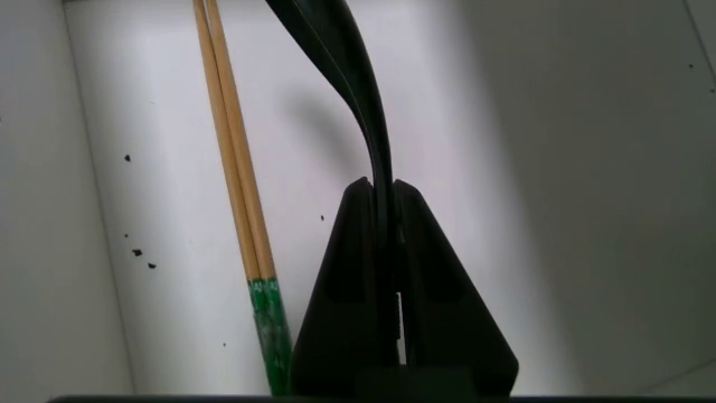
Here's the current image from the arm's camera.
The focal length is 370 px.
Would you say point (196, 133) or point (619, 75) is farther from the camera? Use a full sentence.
Given point (196, 133) and point (619, 75), the farther one from the lens is point (619, 75).
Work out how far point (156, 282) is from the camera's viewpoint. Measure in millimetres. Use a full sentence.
Measured from the camera, point (156, 282) is 178 mm away.
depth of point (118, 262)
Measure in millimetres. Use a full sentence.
The z-distance from the camera to point (118, 262) is 177 mm.
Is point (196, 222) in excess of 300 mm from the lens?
no
